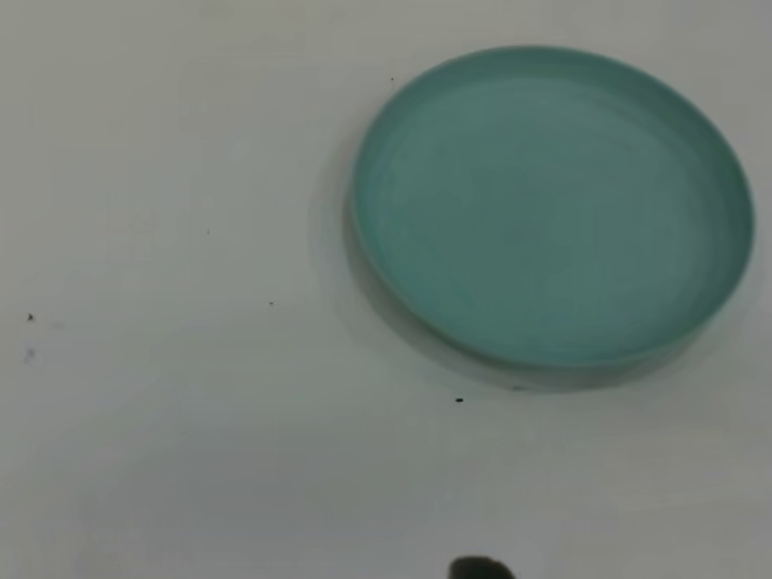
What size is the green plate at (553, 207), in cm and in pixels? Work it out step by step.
Actual size ≈ 20.1 cm
Edge pixels: (355, 180), (751, 236)
Apparent size = sqrt((751 - 355)^2 + (236 - 180)^2) = 400 px
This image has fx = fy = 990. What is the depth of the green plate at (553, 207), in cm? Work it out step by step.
Distance = focal length * actual size / apparent size = 990 * 20.1 / 400 = 49.7 cm
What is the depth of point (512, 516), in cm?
44.3
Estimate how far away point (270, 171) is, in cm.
53.2
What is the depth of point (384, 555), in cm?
43.4
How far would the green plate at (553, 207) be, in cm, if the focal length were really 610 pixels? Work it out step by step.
Distance = focal length * actual size / apparent size = 610 * 20.1 / 400 = 30.7 cm
